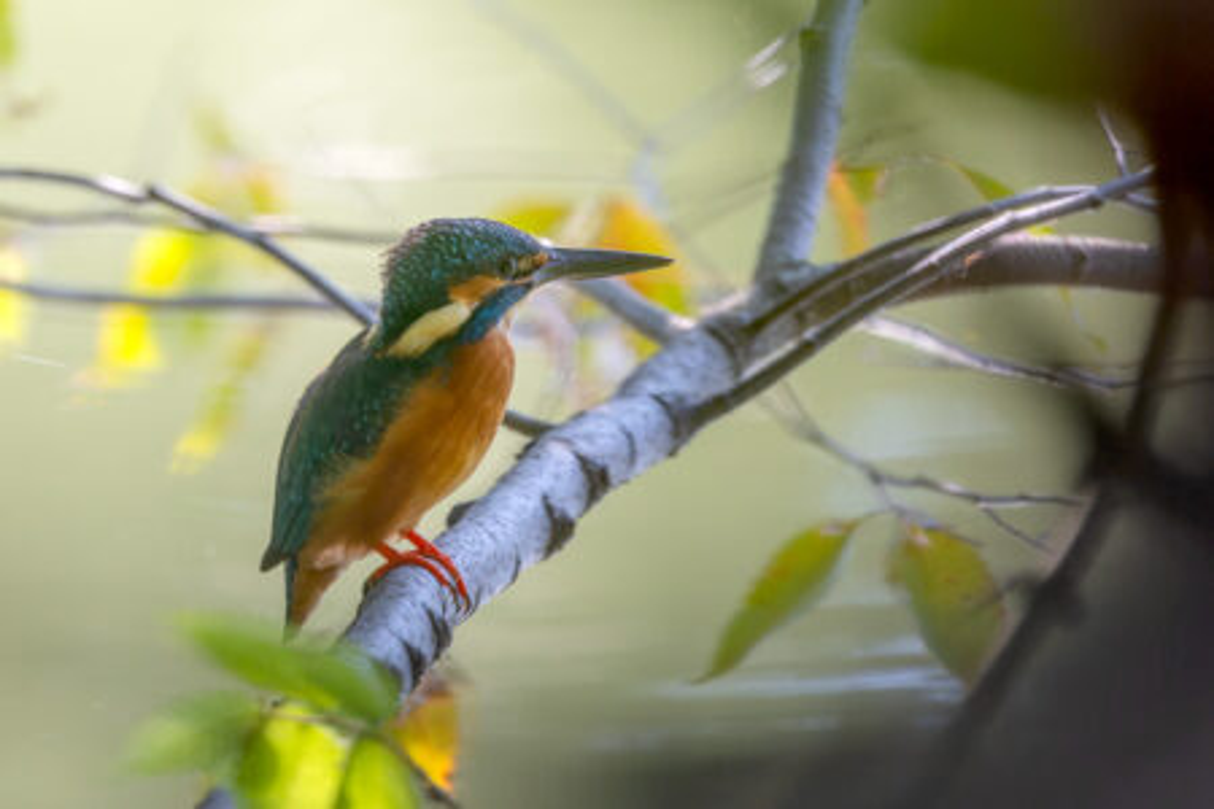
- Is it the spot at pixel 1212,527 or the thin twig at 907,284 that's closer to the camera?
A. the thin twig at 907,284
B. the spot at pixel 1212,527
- B
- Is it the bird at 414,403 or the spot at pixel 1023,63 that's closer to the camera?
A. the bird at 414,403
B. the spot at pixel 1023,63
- B
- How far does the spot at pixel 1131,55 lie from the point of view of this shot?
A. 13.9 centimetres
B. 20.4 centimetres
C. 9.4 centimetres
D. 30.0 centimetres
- D
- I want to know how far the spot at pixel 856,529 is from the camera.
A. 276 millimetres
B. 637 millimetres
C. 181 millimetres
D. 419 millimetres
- B
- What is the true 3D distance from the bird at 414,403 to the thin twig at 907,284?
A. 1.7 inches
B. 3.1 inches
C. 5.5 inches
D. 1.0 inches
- C
